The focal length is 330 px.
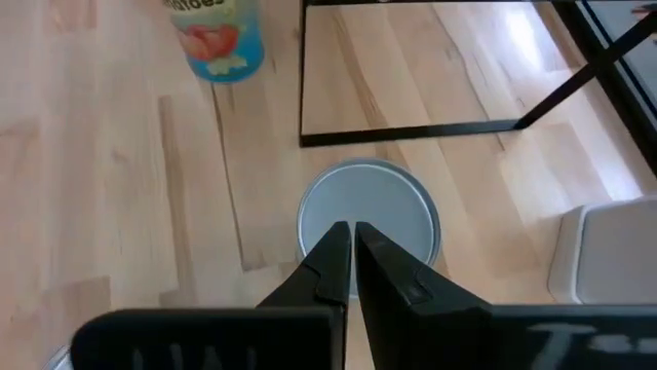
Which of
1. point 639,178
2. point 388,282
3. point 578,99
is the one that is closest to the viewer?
point 388,282

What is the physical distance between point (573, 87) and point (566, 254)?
0.395 feet

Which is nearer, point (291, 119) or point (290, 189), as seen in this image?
point (290, 189)

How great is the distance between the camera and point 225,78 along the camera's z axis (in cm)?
27.9

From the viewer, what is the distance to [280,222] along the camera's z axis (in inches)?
9.72

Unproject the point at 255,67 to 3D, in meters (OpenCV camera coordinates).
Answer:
(-0.060, -0.101, 0.285)

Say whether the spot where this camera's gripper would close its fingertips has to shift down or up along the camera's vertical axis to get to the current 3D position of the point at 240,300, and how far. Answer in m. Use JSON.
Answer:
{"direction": "down", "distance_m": 0.060}

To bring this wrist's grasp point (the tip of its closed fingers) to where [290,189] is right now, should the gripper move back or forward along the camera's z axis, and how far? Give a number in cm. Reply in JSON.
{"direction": "forward", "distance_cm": 14.7}

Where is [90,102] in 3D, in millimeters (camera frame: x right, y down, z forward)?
(-190, -67, 268)

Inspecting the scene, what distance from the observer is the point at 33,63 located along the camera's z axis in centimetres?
27.5

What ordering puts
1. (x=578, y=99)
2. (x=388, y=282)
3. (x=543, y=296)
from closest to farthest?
(x=388, y=282), (x=543, y=296), (x=578, y=99)

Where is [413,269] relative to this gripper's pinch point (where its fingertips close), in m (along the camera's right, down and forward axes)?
(0.008, 0.000, -0.037)

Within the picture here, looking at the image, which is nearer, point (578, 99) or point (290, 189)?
point (290, 189)

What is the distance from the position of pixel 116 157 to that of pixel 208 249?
0.338ft

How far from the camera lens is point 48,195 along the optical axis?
239 millimetres

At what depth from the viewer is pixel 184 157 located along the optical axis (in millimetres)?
258

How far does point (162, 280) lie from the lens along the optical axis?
22.6 centimetres

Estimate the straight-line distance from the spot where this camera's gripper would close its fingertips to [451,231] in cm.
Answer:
17.0

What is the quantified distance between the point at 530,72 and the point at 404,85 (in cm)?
12.7

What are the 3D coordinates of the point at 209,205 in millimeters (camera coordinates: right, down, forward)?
(-86, 15, 247)

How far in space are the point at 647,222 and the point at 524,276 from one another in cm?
9.0

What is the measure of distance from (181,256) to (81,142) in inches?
4.82

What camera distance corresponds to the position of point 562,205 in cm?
27.1

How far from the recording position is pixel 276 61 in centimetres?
29.7

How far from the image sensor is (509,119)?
29.5cm

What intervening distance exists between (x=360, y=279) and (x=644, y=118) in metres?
0.35

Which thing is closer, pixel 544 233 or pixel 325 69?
pixel 544 233
